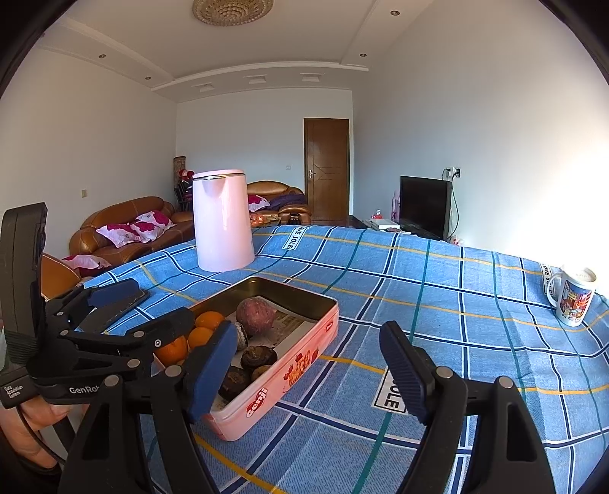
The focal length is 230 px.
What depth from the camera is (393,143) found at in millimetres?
2427

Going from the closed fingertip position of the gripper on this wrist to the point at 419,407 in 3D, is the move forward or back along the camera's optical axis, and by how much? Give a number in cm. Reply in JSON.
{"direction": "back", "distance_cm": 6.2}

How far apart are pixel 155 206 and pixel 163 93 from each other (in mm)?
2230

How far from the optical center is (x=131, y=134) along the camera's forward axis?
236.0 centimetres

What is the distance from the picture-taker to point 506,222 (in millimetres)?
997

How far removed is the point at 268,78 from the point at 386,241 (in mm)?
4160

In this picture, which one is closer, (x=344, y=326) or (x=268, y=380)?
(x=268, y=380)

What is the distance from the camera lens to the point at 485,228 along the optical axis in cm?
119.7

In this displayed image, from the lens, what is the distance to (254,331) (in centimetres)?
26.1

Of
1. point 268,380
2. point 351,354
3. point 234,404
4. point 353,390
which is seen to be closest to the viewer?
point 234,404

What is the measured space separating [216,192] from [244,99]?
14.346ft

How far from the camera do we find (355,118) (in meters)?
3.694

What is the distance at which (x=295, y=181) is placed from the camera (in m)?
4.213

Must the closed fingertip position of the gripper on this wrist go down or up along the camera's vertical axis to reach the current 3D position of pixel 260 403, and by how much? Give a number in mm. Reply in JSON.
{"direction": "down", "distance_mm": 83}

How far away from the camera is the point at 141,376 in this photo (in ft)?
0.262

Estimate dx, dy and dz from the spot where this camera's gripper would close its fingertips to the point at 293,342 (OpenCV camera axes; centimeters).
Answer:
(-1.8, 6.1, 14.4)

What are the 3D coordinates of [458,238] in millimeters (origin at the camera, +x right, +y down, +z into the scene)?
(1140, -180, 1501)

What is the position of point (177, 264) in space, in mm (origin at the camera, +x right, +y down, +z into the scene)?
(-304, 7, 491)

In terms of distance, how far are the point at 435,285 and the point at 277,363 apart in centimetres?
33.6

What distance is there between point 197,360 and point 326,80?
4543 mm

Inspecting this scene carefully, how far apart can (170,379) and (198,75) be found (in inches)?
168.71

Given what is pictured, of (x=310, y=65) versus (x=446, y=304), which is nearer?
(x=446, y=304)

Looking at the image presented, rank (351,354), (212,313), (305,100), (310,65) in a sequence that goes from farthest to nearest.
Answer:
(305,100) → (310,65) → (212,313) → (351,354)

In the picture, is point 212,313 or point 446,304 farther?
point 446,304

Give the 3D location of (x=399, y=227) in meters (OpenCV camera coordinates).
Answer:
(0.881, -0.326, 2.106)

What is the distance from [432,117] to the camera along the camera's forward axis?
1543 millimetres

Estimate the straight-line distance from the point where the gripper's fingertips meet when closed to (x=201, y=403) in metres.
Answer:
0.075
